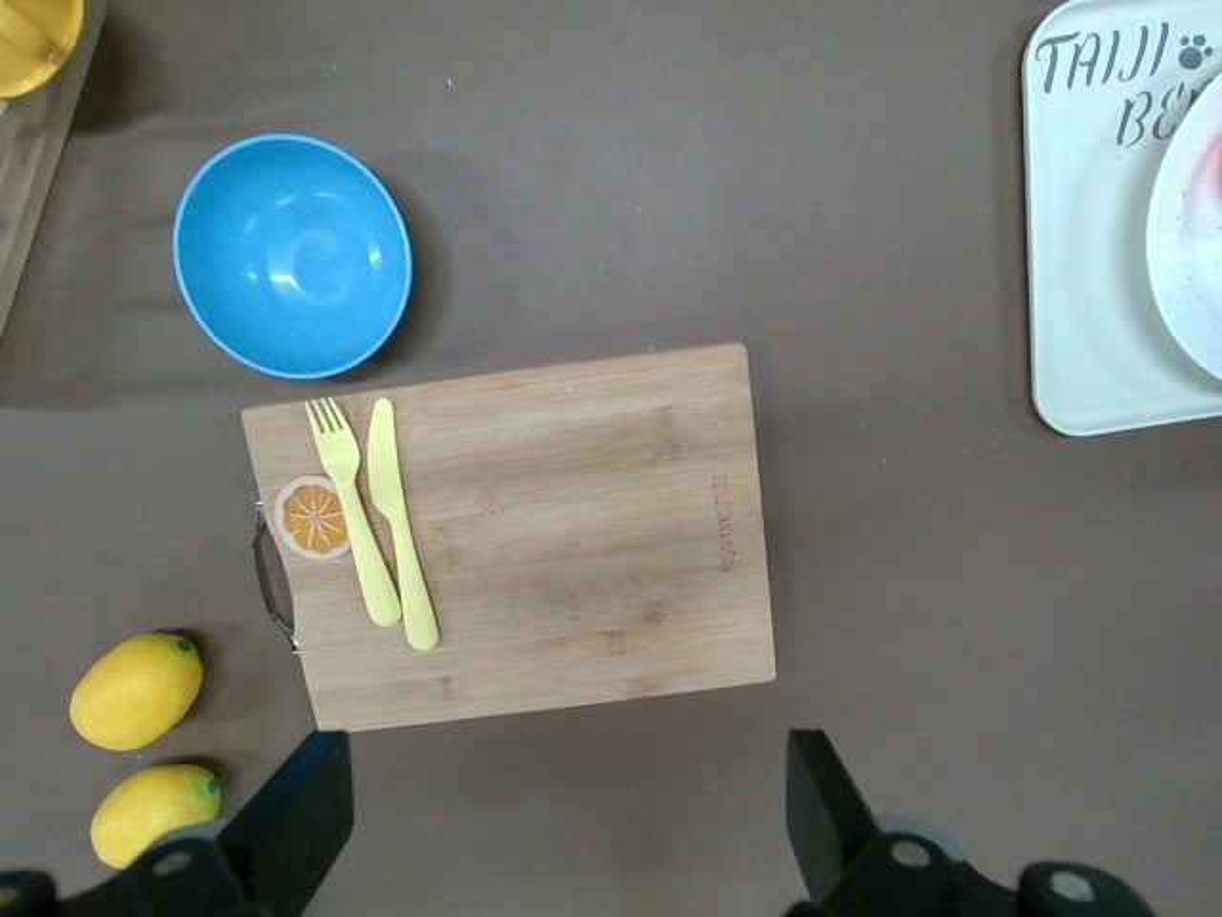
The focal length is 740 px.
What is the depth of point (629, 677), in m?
0.52
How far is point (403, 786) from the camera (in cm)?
54.6
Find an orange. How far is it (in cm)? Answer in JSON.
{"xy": [308, 514], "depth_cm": 48.7}
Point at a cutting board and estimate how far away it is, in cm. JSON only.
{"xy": [583, 495], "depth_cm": 48.9}
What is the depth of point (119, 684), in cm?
47.1
